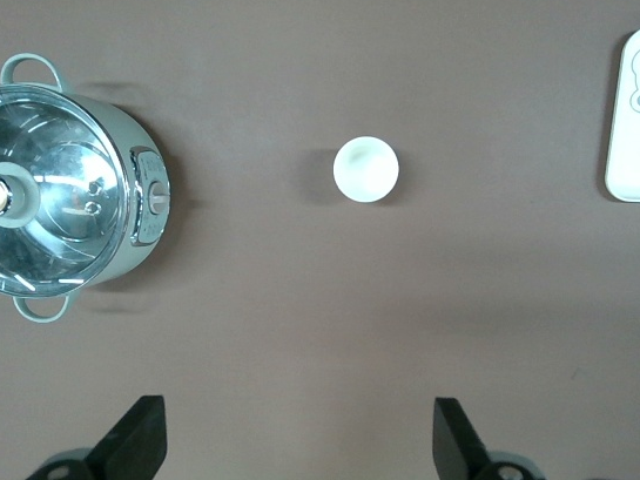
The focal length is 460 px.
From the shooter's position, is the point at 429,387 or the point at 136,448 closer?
the point at 136,448

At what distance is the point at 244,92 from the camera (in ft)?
2.04

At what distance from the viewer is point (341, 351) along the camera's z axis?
657mm

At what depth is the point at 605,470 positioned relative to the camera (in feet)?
2.14

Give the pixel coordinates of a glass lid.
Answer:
(49, 187)

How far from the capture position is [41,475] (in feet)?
0.34

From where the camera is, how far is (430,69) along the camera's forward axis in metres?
0.60

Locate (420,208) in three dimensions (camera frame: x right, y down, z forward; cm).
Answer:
(13.9, -4.3, 62.5)

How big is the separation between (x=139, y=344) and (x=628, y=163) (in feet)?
2.39

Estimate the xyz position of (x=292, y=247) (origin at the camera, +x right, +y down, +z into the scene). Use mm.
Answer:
(-38, 10, 643)

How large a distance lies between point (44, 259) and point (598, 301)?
0.75 metres

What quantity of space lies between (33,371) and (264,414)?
14.20 inches

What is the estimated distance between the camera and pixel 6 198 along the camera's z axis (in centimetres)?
46.5

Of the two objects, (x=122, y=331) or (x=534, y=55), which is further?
(x=122, y=331)

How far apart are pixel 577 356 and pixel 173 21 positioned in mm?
727

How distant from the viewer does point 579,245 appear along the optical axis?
0.62m

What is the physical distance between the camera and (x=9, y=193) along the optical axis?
46.7 cm

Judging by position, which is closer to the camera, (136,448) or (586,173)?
(136,448)
